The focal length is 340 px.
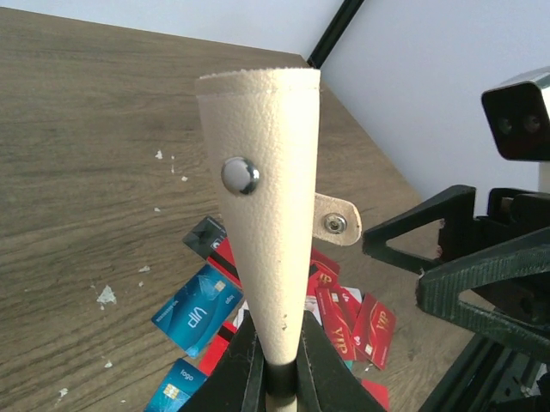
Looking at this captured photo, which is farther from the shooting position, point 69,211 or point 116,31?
point 116,31

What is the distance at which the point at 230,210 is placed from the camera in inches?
2.42

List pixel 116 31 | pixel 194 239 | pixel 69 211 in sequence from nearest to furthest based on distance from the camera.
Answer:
pixel 69 211
pixel 194 239
pixel 116 31

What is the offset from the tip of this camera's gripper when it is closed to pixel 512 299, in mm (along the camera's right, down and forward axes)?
(124, 13, 82)

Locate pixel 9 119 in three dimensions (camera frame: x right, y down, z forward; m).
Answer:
(-0.287, -0.095, 0.355)

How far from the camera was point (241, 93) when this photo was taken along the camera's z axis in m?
0.05

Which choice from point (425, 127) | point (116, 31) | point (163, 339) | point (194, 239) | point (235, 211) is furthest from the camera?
point (425, 127)

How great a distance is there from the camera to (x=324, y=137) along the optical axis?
65.3 centimetres

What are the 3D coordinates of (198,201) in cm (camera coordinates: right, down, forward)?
(-9.7, -0.9, 41.2)

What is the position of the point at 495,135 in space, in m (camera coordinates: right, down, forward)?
(0.122, -0.041, 0.187)

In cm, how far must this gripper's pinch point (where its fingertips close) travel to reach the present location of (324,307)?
32.3

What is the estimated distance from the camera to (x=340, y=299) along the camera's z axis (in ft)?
1.39

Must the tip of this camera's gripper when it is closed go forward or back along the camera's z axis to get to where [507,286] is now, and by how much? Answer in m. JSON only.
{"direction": "forward", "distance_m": 0.085}

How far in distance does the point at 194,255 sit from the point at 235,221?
31.8cm

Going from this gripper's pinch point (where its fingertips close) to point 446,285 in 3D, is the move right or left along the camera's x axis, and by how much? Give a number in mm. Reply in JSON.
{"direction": "right", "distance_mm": 67}

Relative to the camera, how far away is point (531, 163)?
0.60 m

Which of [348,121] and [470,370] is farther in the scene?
[348,121]

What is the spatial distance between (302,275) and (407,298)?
473 millimetres

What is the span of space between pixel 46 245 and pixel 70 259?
0.96 inches

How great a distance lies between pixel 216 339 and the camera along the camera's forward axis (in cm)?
32.1

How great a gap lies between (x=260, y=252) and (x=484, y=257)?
111 mm

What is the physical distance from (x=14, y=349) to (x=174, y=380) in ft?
0.40

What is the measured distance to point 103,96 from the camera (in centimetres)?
44.1

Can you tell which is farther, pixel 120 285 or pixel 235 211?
pixel 120 285

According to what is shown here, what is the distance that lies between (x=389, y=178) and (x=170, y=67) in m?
0.46

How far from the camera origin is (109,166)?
380 millimetres

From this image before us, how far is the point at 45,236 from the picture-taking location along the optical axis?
0.994 feet
